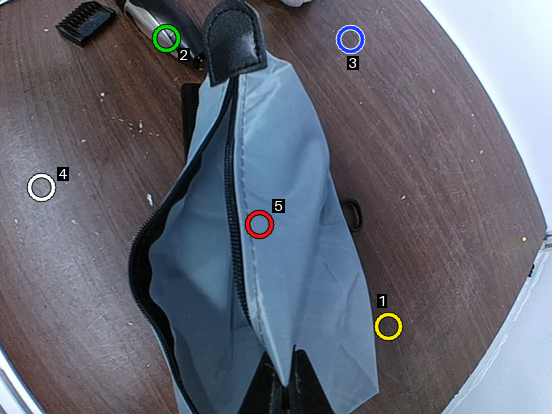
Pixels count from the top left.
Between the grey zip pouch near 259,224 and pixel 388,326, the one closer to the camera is the grey zip pouch near 259,224.
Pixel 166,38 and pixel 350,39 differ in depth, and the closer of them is pixel 166,38.
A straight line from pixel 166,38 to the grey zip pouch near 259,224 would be twenty-one centimetres long.
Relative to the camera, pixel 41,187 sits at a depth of eighteen centimetres.
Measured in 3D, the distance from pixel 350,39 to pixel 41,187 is thirty-five centimetres.
